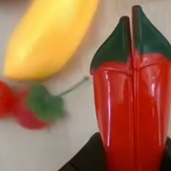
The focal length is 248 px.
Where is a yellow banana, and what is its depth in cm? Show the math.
Location: (52, 19)
Edges: (28, 8), (85, 36)
Apparent size = sqrt((85 - 28)**2 + (36 - 8)**2) = 64 px
True size ~ 3.6 cm
Depth = focal length * true size / apparent size = 248 * 3.6 / 64 = 14.0 cm
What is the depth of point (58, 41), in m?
0.138
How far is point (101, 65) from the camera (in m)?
0.080
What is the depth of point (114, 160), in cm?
8.4
